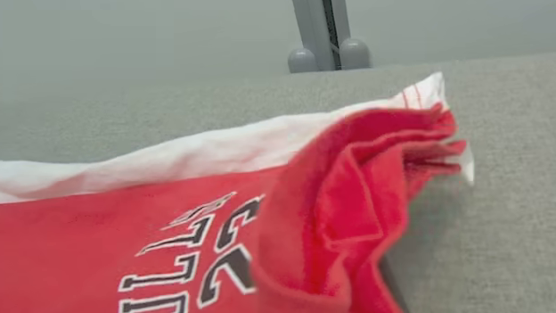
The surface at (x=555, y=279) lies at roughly 13.5 cm from the camera.
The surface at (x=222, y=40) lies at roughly 61.7 cm from the camera.
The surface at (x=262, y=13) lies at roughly 57.9 cm from the camera.
